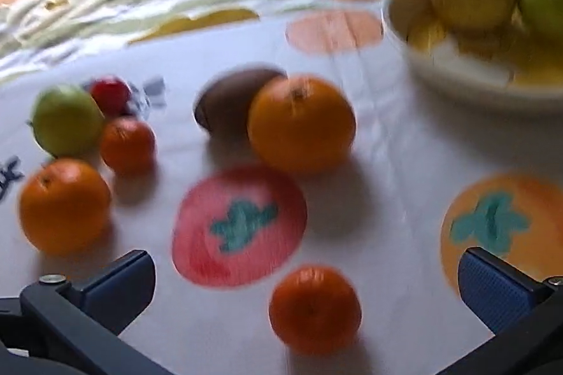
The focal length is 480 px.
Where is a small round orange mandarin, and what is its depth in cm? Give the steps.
Location: (315, 310)
Endpoints: (269, 311), (361, 311)
Span in pixels = 361 − 269 = 92 px
Real span ≈ 3.9 cm
Distance = focal length × real span ÷ span in pixels = 480 × 3.9 ÷ 92 = 20.3 cm
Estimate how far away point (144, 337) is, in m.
0.21
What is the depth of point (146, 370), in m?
0.07
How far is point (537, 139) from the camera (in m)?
0.28
